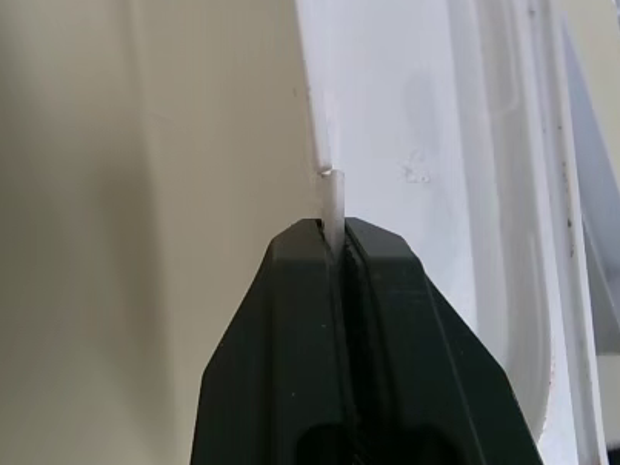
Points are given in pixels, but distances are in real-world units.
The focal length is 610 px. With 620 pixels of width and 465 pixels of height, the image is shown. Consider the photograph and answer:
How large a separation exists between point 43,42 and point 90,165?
0.029 m

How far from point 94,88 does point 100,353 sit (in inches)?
2.35

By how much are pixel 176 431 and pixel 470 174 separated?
9.9cm

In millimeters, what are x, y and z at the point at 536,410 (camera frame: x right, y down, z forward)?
(60, 47, 167)

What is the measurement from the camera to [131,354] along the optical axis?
13.3cm

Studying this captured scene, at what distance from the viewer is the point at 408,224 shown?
0.148 metres

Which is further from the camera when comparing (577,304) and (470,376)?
(577,304)

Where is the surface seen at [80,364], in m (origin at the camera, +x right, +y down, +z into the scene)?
(-0.047, 0.027, 0.123)

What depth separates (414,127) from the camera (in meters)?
0.156

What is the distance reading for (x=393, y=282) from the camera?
7.5 centimetres

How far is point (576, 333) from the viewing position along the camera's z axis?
0.174 metres

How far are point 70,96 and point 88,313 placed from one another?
0.158 ft

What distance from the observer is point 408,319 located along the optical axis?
0.071 metres

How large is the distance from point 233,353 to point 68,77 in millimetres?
91

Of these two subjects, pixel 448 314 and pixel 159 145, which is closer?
pixel 448 314

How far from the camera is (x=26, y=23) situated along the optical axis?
0.408 feet

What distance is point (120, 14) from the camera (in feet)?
0.473

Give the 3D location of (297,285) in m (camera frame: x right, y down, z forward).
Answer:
(-0.002, 0.006, 0.074)

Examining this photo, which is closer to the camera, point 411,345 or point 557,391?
point 411,345

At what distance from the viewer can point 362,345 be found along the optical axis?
71mm

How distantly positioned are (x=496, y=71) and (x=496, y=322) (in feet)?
0.230
